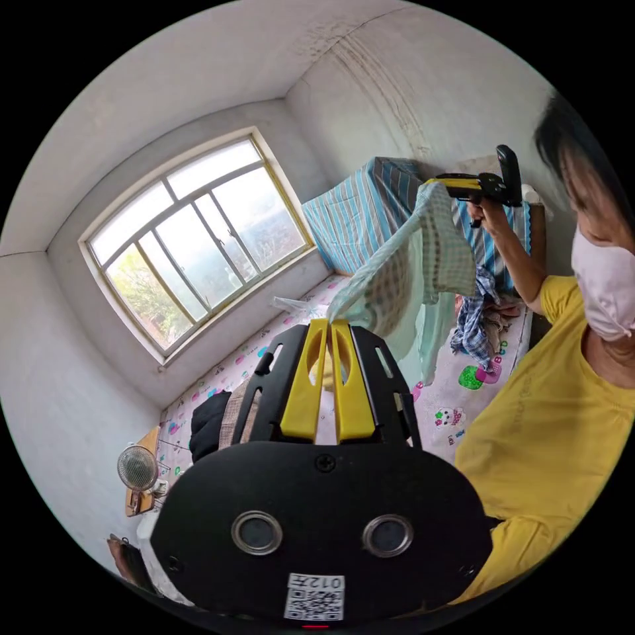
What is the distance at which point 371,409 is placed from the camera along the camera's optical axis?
0.070 m

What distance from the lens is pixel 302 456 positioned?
0.159 feet

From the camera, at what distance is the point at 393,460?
0.046 meters

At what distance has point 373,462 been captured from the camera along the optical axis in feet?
0.153

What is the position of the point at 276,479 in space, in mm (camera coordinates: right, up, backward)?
(-13, -45, -42)

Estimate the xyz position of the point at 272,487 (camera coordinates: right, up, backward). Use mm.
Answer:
(-14, -46, -40)

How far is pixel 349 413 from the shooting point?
68 millimetres

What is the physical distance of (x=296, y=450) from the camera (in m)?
0.050

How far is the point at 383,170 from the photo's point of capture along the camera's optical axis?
97.0cm

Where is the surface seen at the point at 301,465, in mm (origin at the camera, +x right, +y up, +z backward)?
(-6, -42, -46)

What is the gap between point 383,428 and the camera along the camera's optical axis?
0.202 ft

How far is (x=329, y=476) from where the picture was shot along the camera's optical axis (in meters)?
0.043
